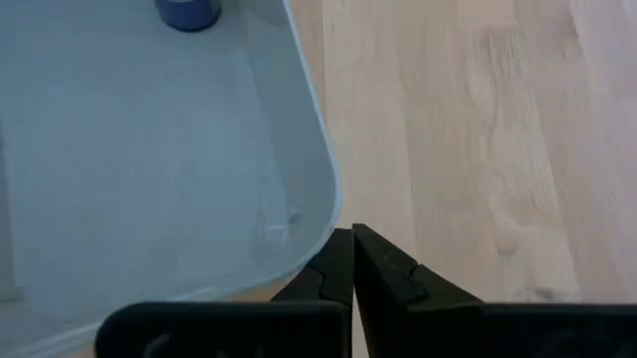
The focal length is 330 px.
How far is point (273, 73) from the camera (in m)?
0.18
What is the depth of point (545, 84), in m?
0.22
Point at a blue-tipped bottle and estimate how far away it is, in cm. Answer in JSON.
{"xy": [189, 15], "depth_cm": 17.8}
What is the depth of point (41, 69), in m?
0.17
